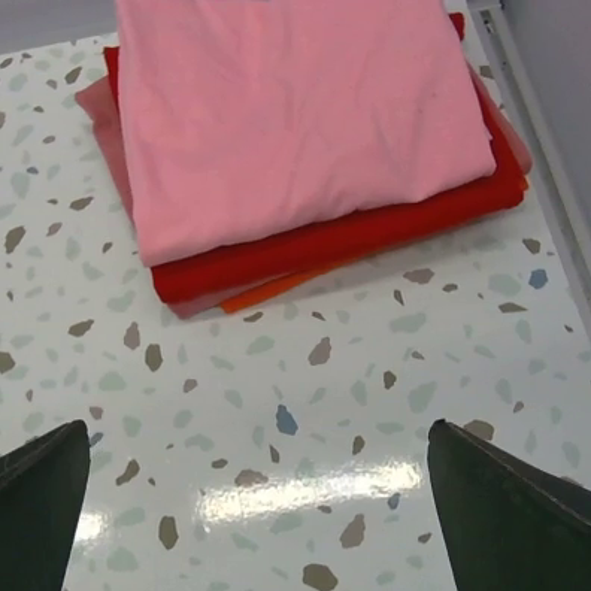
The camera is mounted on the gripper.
how far is the pink cloth @ x=278, y=115 in front of gripper along the direction its pointing
(Unit: centimeters) Answer in a sentence.
Answer: The forward distance from the fingertips along the tool axis to the pink cloth @ x=278, y=115 is 28.0 centimeters.
With respect to the gripper, is the pink cloth @ x=278, y=115 located on the left or on the right? Answer in a sentence.
Answer: In this image, the pink cloth @ x=278, y=115 sits on the gripper's right.
